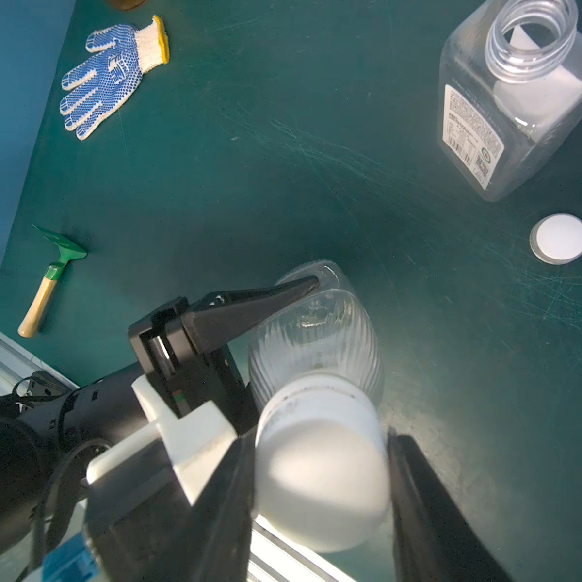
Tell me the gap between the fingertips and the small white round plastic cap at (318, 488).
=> 9mm.
